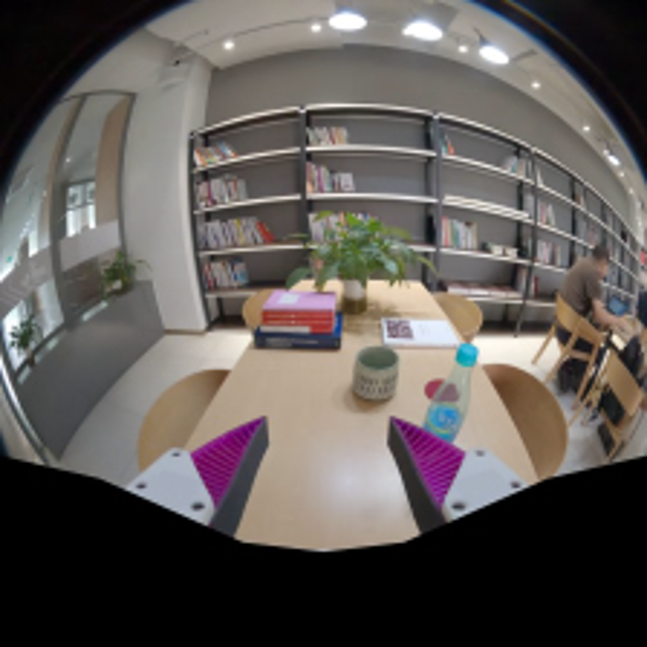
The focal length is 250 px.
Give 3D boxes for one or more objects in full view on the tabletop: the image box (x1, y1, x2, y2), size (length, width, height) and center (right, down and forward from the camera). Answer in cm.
- clear plastic bottle: [422, 344, 479, 442], [5.6, 3.6, 22.2], [17.6, 14.5, 32.2] cm

